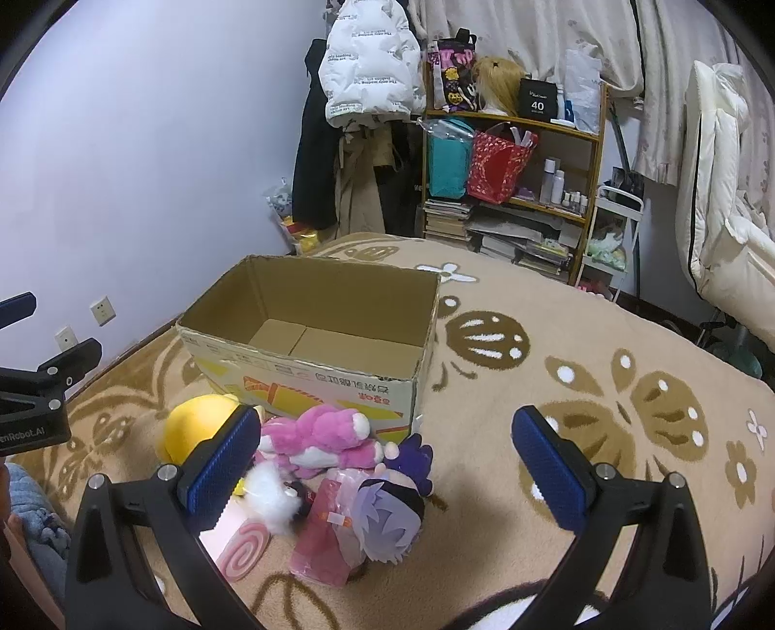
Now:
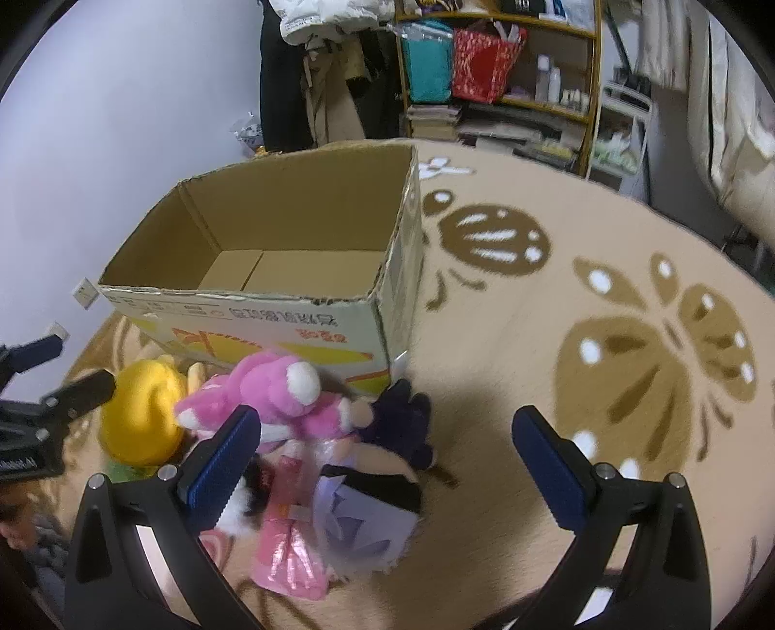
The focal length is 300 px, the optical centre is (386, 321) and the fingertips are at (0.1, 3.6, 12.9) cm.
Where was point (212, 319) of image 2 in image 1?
[294, 377]
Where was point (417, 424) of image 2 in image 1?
[424, 463]
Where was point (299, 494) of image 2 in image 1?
[336, 504]
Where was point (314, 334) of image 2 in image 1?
[370, 397]
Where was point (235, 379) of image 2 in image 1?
[307, 419]
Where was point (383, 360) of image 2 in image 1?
[408, 419]
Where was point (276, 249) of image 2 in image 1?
[318, 328]
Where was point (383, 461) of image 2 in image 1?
[404, 480]
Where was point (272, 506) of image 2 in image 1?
[313, 513]
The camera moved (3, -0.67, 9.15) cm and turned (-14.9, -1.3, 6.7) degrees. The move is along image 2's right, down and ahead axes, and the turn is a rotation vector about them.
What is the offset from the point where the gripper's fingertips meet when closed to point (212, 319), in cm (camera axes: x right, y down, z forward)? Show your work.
In image 1: (294, 377)
Lens distortion: too large to triangulate
Depth ≈ 14.8 cm
Right of the camera ≈ -9.8 cm
Down from the camera ≈ -0.2 cm
Offset = (right, down, depth) - fingertips = (-9.8, -0.2, 14.8) - (0.1, 3.6, 12.9) = (-9.9, -3.8, 1.9) cm
Would the fingertips close on that exact spot? no
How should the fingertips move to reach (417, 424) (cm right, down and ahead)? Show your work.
In image 1: (424, 463)
Lens distortion: too large to triangulate
Depth ≈ 15.7 cm
Right of the camera ≈ 1.7 cm
Down from the camera ≈ 5.6 cm
Offset = (right, down, depth) - fingertips = (1.7, 5.6, 15.7) - (0.1, 3.6, 12.9) = (1.6, 2.0, 2.8) cm
Would the fingertips close on that exact spot? no
